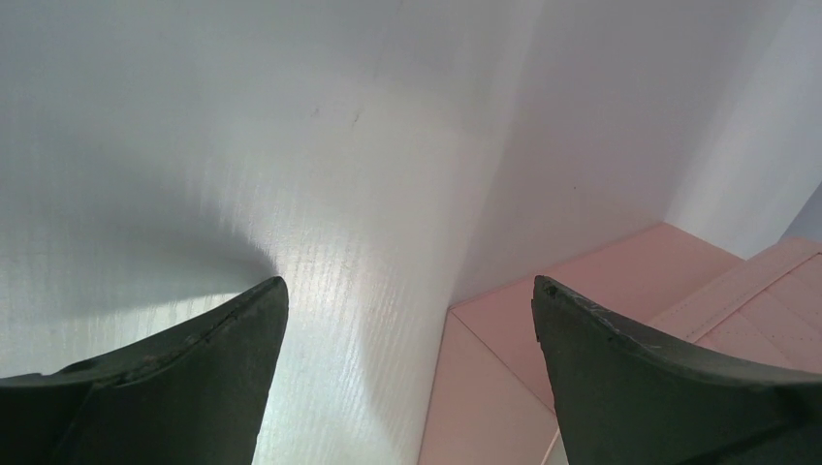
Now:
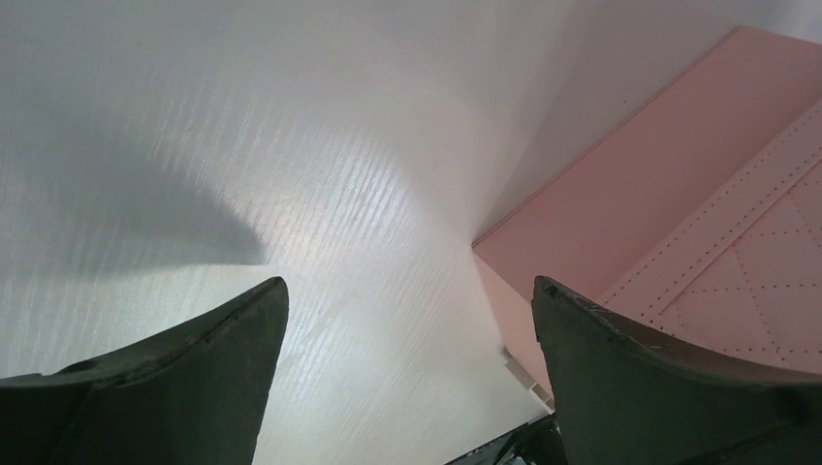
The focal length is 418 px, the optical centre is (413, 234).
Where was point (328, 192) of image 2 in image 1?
hidden
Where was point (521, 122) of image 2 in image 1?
[453, 247]
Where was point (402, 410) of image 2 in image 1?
out of view
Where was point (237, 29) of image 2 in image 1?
[136, 293]
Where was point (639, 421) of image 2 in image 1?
on the gripper
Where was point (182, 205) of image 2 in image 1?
hidden
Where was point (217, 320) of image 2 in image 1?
on the gripper
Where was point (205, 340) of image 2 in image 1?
on the gripper
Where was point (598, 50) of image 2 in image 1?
[520, 166]
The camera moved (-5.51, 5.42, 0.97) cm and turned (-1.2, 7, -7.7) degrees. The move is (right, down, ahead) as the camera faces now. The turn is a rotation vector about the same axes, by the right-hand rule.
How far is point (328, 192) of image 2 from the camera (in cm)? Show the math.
In image 1: hidden, so can't triangulate
Estimated depth ≈ 15.0 cm
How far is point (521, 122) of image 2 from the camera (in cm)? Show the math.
In image 1: (453, 247)
Lens distortion: small
Without the rotation = (453, 247) rotated by (1.2, -7, 7.7) degrees = (400, 240)
Disparity in x = 400 - 521 = -121 px
Pixels from centre = 400 - 413 = -13 px
Depth = (focal length · move right - pixels from centre · move ahead) / disparity = (418 · (-5.51) - (-13) · 0.97) / (-121) = (-2303.18 - (-12.61)) / (-121) = -2290.57 / (-121) = 18.9 cm
